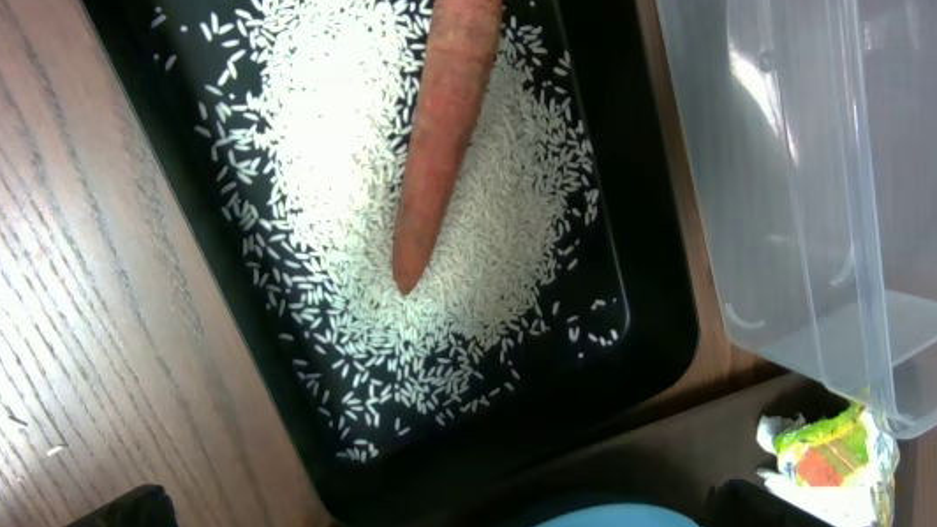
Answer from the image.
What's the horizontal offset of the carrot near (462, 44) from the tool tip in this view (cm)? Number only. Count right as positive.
1.0

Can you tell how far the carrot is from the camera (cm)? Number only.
21.5

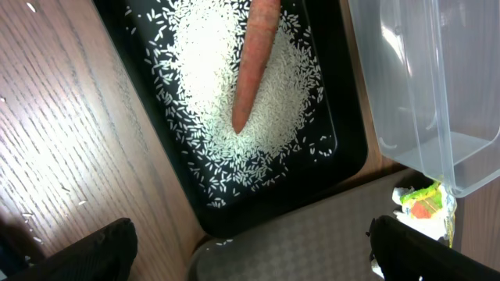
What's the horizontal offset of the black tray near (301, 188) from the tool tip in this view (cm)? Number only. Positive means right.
5.6

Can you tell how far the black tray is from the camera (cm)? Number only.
28.7

